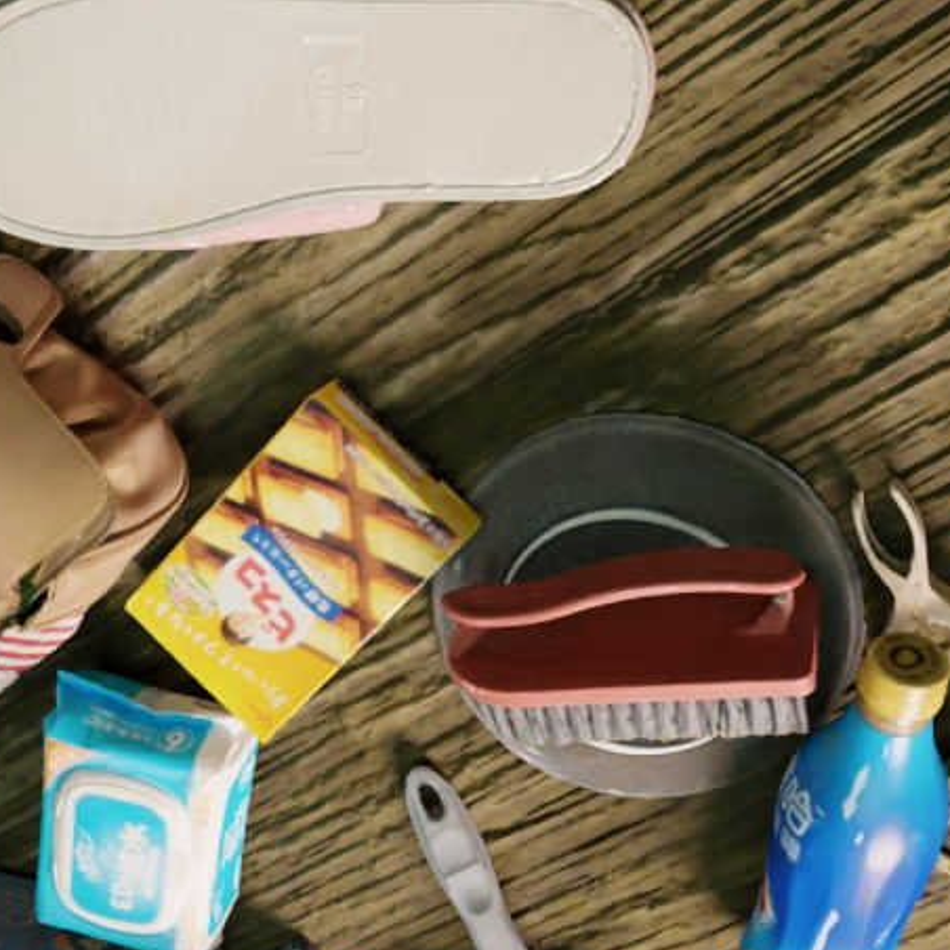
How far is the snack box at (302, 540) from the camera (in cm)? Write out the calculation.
Edge pixels: (407, 450), (194, 677)
Actual size ≈ 13.2 cm
Size in pixels = sqrt((407 - 194)^2 + (677 - 450)^2) = 311 px
Focal length ≈ 1930 px
Depth = focal length * actual size / size in pixels = 1930 * 13.2 / 311 = 81.9 cm
